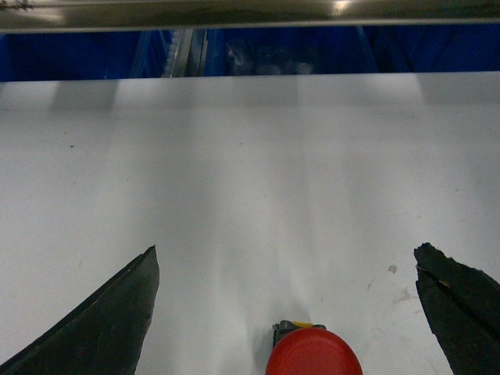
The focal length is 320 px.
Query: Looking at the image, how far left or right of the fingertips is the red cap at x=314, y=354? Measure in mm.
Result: Right 13 millimeters.
